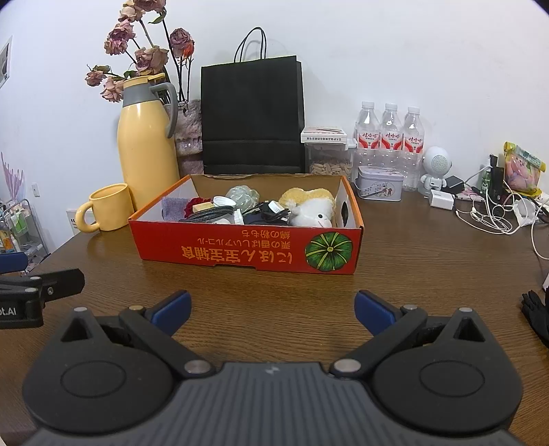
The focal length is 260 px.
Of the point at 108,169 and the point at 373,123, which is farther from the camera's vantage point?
the point at 108,169

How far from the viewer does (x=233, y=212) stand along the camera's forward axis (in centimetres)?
41.5

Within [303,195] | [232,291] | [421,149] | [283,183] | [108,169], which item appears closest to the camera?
[232,291]

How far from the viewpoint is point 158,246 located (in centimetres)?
35.1

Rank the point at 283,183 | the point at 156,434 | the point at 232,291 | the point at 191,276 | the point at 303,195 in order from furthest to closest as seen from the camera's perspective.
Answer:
1. the point at 283,183
2. the point at 303,195
3. the point at 191,276
4. the point at 232,291
5. the point at 156,434

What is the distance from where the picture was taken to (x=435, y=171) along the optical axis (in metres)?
0.557

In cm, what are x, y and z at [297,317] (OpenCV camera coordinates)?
(2.6, 9.6, 26.9)

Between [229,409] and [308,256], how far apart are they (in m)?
0.284

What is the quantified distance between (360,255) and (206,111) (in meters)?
0.502

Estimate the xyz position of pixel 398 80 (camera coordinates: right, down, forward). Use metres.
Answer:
(0.327, -0.392, 0.532)

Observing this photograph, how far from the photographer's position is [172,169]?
55.3 centimetres

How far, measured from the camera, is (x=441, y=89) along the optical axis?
0.507 m

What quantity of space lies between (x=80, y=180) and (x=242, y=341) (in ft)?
3.795

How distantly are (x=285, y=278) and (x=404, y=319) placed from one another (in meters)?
0.254

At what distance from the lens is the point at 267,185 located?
20.43 inches

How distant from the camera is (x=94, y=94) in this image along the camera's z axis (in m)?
0.721

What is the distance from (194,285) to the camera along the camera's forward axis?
318 millimetres

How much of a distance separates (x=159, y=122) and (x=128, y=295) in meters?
0.378

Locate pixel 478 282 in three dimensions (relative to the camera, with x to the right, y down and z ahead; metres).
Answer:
(0.300, 0.078, 0.282)

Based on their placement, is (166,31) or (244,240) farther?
(166,31)

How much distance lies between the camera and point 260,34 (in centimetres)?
55.0

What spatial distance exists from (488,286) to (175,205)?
0.548m

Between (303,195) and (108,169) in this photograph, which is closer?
(303,195)
